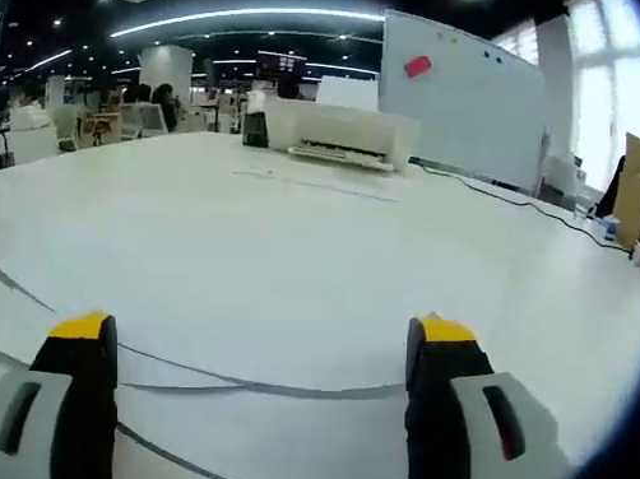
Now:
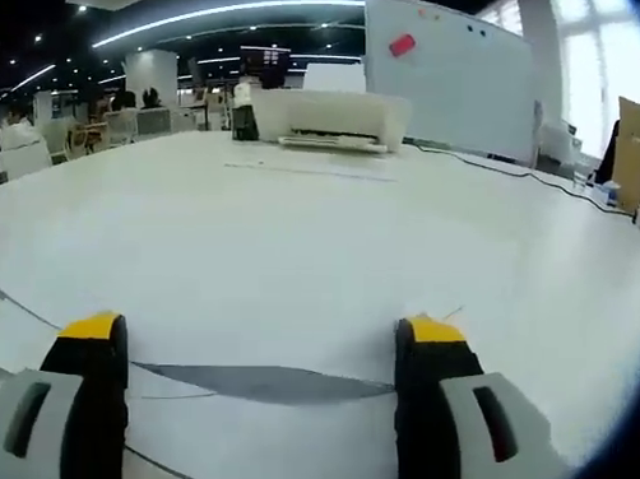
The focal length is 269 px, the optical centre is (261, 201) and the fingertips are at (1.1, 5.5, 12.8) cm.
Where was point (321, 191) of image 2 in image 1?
[327, 206]
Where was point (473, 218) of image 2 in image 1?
[471, 245]
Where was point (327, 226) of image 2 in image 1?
[329, 241]
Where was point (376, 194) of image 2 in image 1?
[379, 213]
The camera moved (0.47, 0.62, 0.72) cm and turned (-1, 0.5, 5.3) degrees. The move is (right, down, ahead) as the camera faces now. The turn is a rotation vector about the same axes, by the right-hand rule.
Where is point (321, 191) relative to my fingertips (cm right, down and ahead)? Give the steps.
In image 1: (327, 206)
Lens distortion: small
With the camera's turn undone = (327, 206) rotated by (1, -0.5, -5.3) degrees = (324, 195)
Parallax in y = 195 - 191 = 4 px, too small to triangulate
Depth ≈ 31.7 cm
Right of the camera ≈ 7.3 cm
Down from the camera ≈ -1.2 cm
From the fingertips = (right, down, depth) - fingertips = (7.3, -1.2, 31.7) - (1.1, 5.5, 12.8) = (6.2, -6.7, 18.9) cm
Would closing now pinch that exact spot? no
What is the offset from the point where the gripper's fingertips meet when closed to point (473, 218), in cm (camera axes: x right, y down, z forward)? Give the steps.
In image 1: (471, 245)
Lens distortion: too large to triangulate
Depth ≈ 23.6 cm
Right of the camera ≈ 24.3 cm
Down from the camera ≈ 1.9 cm
From the fingertips = (right, down, depth) - fingertips = (24.3, 1.9, 23.6) - (1.1, 5.5, 12.8) = (23.2, -3.6, 10.8) cm
Would closing now pinch that exact spot? no
